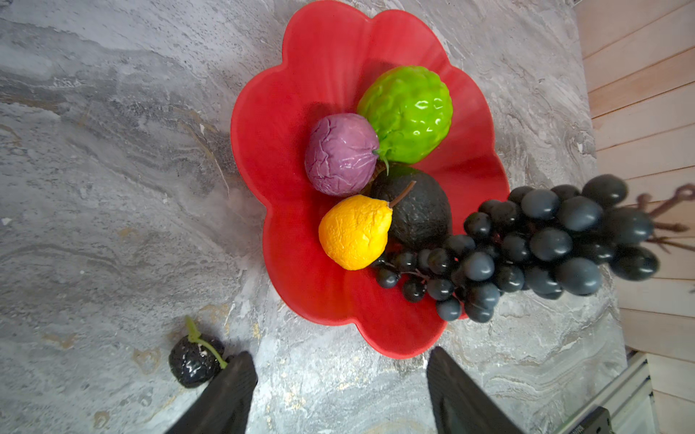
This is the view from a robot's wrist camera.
Question: The gripper needs to line up with the yellow fruit; what side-to-side move does that take?
Answer: Right by 1.1 cm.

Question: Which way, and how far, should the hand shift sideways to be centered on the dark avocado at pixel <421, 223>?
Answer: Right by 6.5 cm.

Question: My camera shows the red flower-shaped fruit bowl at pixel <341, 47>; should I move up or down in this frame to point straight at it?
Answer: Up.

Question: What is the bumpy green ball's position relative to the fingertips, in the tool frame?
Answer: Right by 5.1 cm / up by 7.9 cm / forward by 13.3 cm.

Question: lateral offset of the red flower-shaped fruit bowl from the gripper fingers?
Answer: Right by 0.4 cm.

